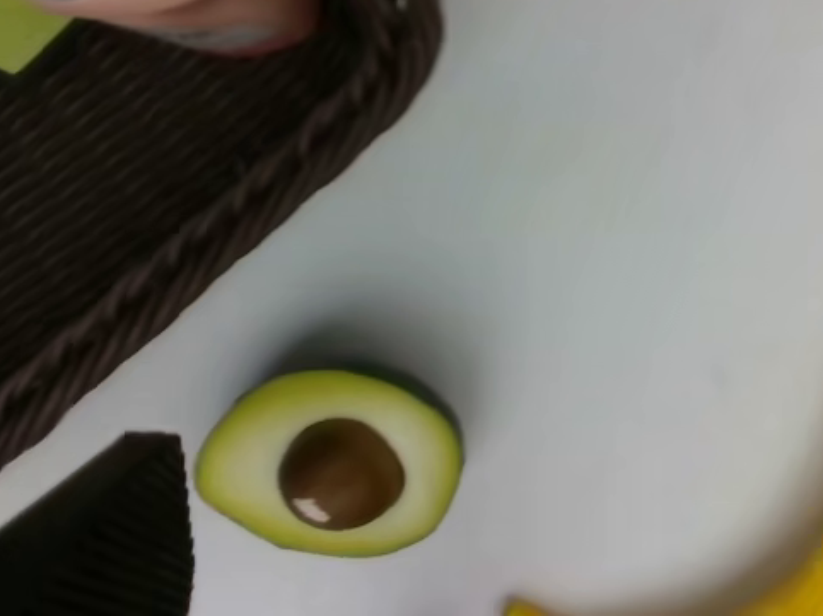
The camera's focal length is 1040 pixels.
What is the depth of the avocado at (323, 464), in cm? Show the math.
Actual span: about 8.3 cm
Endpoints: (198, 464), (461, 464)
Apparent span = 461 - 198 = 263 px
Depth = focal length * actual span / apparent span = 1040 * 8.3 / 263 = 32.8 cm
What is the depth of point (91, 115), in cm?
34.2
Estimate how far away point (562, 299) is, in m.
0.333
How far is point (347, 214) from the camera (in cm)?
34.1
